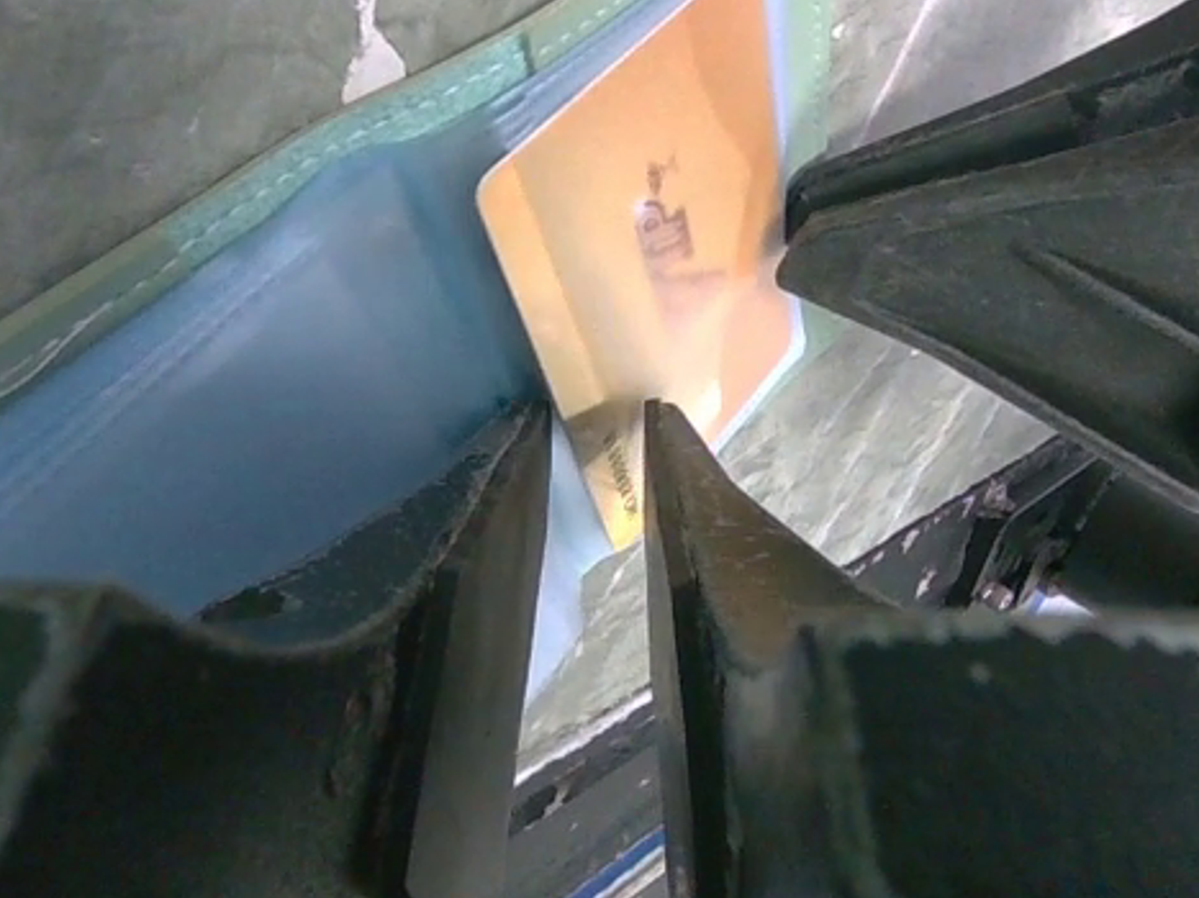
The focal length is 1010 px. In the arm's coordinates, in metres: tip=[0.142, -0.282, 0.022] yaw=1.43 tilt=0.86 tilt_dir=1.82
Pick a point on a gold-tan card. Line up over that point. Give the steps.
Gold-tan card: pixel (630, 219)
Going straight down, the gripper lands at: (595, 403)
Offset right in the image ≈ 0.009 m
Offset up in the image ≈ 0.029 m
Image right, in the arm's axes = (cos(yaw), sin(yaw)) = (cos(1.43), sin(1.43)) = (0.140, 0.990)
Image up, in the arm's axes = (-sin(yaw), cos(yaw)) = (-0.990, 0.140)
Move = offset right × image right + offset up × image up = 0.009 × (0.140, 0.990) + 0.029 × (-0.990, 0.140) = (-0.027, 0.013) m
Goal = tip + move = (0.142, -0.282) + (-0.027, 0.013) = (0.115, -0.269) m
Length of the move = √((-0.027)² + 0.013²) = 0.030 m
Lined up already (within 0.02 m)? 0.030 ≥ 0.02, so no
